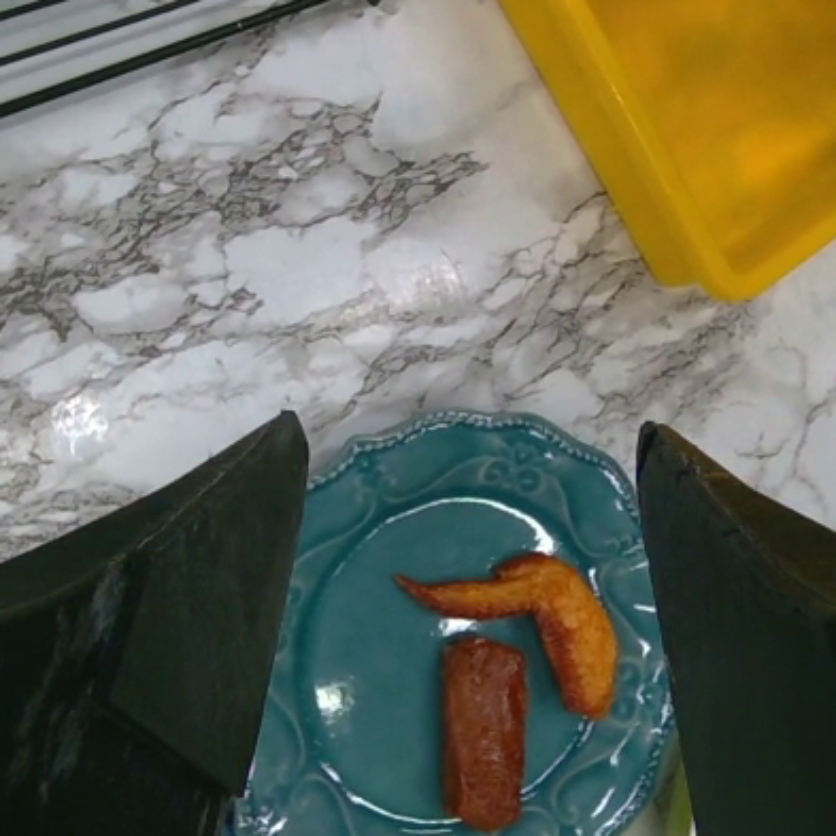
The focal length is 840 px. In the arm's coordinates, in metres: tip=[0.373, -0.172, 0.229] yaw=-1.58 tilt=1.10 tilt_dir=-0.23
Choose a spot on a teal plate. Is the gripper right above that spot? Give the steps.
Teal plate: at (432, 500)
Where the gripper would land: (284, 471)
Offset right in the picture: about 0.060 m
Offset up in the picture: about -0.011 m
Picture right, in the arm's axes = (cos(yaw), sin(yaw)) = (cos(-1.58), sin(-1.58)) = (-0.009, -1.000)
Picture up, in the arm's axes = (-sin(yaw), cos(yaw)) = (1.000, -0.009)
Move = offset right * picture right + offset up * picture up = 0.060 * (-0.009, -1.000) + (-0.011) * (1.000, -0.009) = (-0.012, -0.060) m
New position = tip + move = (0.373, -0.172) + (-0.012, -0.060) = (0.361, -0.232) m
Length of the move = sqrt((-0.012)^2 + (-0.060)^2) = 0.061 m
Lined up (within 0.02 m)? 0.061 >= 0.02, so no
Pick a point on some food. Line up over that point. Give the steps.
Food: at (483, 671)
Where the gripper would land: (284, 471)
Offset right in the picture: about 0.079 m
Offset up in the picture: about -0.079 m
Picture right, in the arm's axes = (cos(yaw), sin(yaw)) = (cos(-1.58), sin(-1.58)) = (-0.009, -1.000)
Picture up, in the arm's axes = (-sin(yaw), cos(yaw)) = (1.000, -0.009)
Move = offset right * picture right + offset up * picture up = 0.079 * (-0.009, -1.000) + (-0.079) * (1.000, -0.009) = (-0.080, -0.078) m
New position = tip + move = (0.373, -0.172) + (-0.080, -0.078) = (0.293, -0.250) m
Length of the move = sqrt((-0.080)^2 + (-0.078)^2) = 0.112 m
Lined up already (within 0.02 m)? 0.112 >= 0.02, so no
